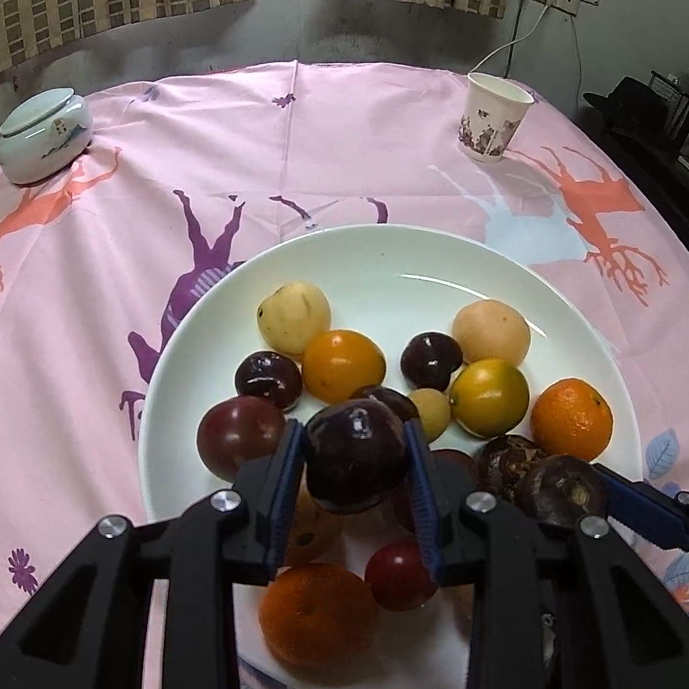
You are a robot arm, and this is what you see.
- Is the 5 cm finger gap wide enough to fit the dark purple fruit near [355, 457]? Return a boolean.
- true
- Which way does the dark purple fruit near [355, 457] need to move relative to the camera to reach the white plate near [390, 267], farther or closer?
- farther
- In the image, should the white plate near [390, 267] move up or down to reach the dark purple fruit near [355, 457]?
- down
